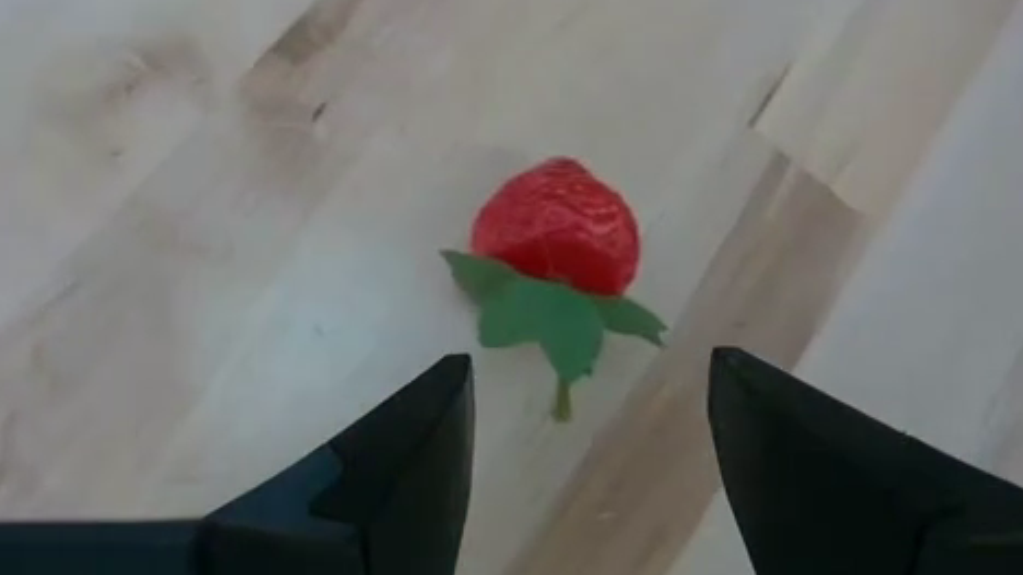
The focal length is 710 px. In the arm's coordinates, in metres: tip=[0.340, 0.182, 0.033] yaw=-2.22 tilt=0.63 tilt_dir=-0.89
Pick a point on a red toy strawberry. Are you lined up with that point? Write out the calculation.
Red toy strawberry: at (560, 228)
Where the gripper would land, going straight down: (540, 399)
Error right in the picture ≈ -0.003 m
Error up in the picture ≈ 0.028 m
Picture right, in the arm's axes = (cos(yaw), sin(yaw)) = (cos(-2.22), sin(-2.22)) = (-0.605, -0.797)
Picture up, in the arm's axes = (-sin(yaw), cos(yaw)) = (0.797, -0.605)
Move = error right * picture right + error up * picture up = -0.003 * (-0.605, -0.797) + 0.028 * (0.797, -0.605) = (0.024, -0.015) m
New position = tip + move = (0.340, 0.182) + (0.024, -0.015) = (0.364, 0.167) m
Distance to move = sqrt(0.024^2 + (-0.015)^2) = 0.028 m
Lined up (within 0.02 m)? 0.028 >= 0.02, so no
